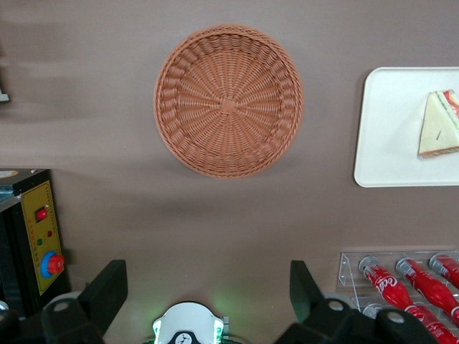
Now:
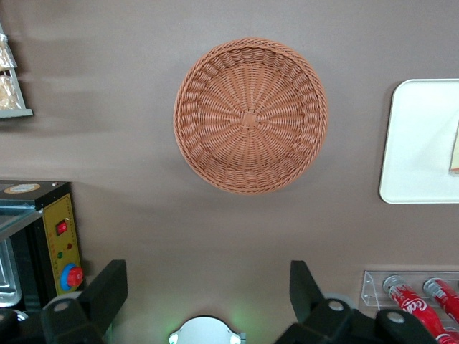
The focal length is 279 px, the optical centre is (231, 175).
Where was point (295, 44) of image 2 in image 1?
[272, 32]
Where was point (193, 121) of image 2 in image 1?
[174, 107]
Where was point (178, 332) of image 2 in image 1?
[162, 318]
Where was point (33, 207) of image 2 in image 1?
[11, 192]
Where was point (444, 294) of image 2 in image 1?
[413, 272]
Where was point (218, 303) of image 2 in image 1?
[201, 288]
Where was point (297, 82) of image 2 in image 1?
[274, 69]
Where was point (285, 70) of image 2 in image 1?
[262, 57]
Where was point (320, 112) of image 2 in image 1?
[296, 97]
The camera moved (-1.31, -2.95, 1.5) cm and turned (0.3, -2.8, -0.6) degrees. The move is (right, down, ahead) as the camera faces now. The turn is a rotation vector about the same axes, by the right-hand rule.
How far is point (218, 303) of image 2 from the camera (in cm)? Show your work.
Match in image 1: (201, 288)
Lens distortion: small
With the camera's turn undone = (201, 288) rotated by (-0.3, 2.8, 0.6) degrees = (213, 289)
Parallax in y = 289 - 303 = -14 px
Pixels from centre = 289 - 175 = 114 px
Depth = (focal length * move down - pixels from centre * move ahead) / parallax = (279 * (-2.95) - 114 * 1.5) / (-14) = (-823.05 - 171) / (-14) = -994.05 / (-14) = 71.0 cm
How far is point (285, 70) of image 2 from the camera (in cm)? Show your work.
Match in image 1: (262, 57)
Lens distortion: small
With the camera's turn undone = (262, 57) rotated by (-0.3, 2.8, 0.6) degrees = (277, 58)
Parallax in y = 58 - 70 = -12 px
Pixels from centre = 58 - 175 = -117 px
Depth = (focal length * move down - pixels from centre * move ahead) / parallax = (279 * (-2.95) - (-117) * 1.5) / (-12) = (-823.05 - (-175.5)) / (-12) = -647.55 / (-12) = 54.0 cm
